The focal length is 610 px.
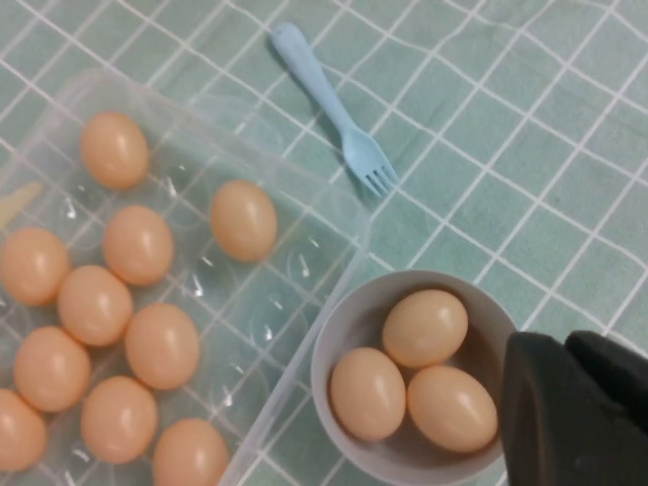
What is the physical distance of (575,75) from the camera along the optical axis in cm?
42.9

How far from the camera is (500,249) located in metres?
0.40

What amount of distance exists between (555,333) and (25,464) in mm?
324

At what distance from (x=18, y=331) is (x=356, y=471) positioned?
241 mm

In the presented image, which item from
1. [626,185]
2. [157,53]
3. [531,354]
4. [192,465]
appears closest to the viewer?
[531,354]

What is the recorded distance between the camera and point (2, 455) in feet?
1.16

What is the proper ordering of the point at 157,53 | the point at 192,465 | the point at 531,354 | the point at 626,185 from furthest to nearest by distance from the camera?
the point at 157,53, the point at 626,185, the point at 192,465, the point at 531,354

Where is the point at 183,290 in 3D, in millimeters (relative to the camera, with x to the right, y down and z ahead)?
(-95, 27, 411)

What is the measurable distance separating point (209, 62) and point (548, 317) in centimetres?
30.5

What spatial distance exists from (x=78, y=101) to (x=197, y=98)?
91 mm

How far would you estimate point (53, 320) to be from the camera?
0.41 m

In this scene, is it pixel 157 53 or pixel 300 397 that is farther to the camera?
pixel 157 53

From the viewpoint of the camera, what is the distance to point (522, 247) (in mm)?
396

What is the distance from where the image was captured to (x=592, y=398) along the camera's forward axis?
3.43 inches

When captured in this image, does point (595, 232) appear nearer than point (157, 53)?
Yes

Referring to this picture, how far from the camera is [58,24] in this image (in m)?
0.50

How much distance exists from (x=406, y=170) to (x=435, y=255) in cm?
6.4

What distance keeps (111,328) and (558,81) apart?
13.27 inches

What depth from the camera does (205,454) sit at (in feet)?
1.13

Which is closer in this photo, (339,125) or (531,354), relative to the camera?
(531,354)

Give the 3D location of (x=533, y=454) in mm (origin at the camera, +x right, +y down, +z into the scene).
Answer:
(33, 32, 98)

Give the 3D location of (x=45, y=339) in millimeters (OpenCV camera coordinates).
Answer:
(-168, 54, 371)

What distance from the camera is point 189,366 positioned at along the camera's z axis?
1.200 ft
